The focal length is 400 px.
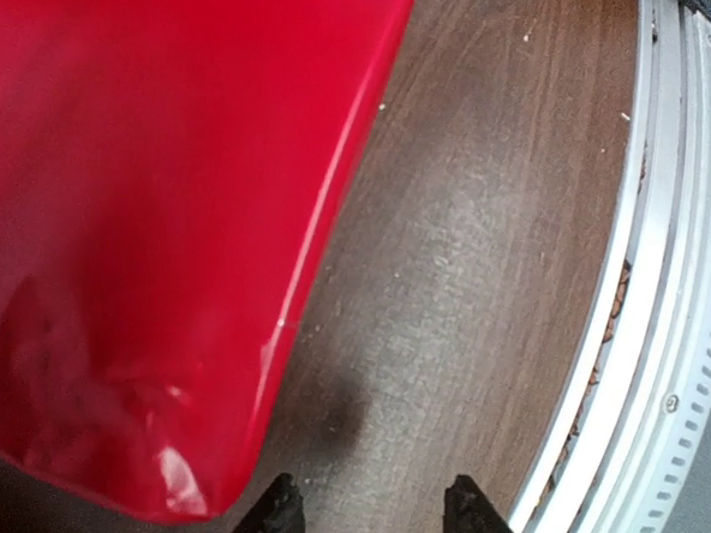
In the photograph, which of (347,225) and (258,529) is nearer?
(258,529)

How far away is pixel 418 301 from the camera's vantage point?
0.474ft

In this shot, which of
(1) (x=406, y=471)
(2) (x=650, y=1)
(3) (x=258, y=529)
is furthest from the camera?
(2) (x=650, y=1)

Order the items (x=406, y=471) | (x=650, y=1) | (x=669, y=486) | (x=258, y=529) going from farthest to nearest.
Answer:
(x=650, y=1)
(x=669, y=486)
(x=406, y=471)
(x=258, y=529)

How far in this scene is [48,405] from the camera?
63 mm

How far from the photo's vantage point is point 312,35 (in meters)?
0.077

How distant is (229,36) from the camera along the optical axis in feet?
0.244

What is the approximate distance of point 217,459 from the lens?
0.069 m

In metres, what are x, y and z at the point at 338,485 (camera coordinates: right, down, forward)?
(-0.007, 0.081, 0.134)

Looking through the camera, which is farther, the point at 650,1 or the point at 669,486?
the point at 650,1

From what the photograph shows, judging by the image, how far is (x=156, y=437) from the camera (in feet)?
0.218

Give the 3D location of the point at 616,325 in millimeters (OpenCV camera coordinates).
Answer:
(122, 27, 161)

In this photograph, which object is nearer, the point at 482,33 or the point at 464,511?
the point at 464,511

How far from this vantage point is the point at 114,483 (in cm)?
6.3

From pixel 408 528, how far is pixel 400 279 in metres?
0.101

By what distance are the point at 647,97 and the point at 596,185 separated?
0.273 ft

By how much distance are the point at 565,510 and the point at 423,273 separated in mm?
136

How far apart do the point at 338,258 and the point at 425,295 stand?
35 millimetres

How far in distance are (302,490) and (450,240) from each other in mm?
108

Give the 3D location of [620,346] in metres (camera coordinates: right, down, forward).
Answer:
(0.125, 0.037, 0.160)

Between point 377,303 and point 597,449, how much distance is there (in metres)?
0.131

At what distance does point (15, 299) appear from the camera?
6.3 centimetres

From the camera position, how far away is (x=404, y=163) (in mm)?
147
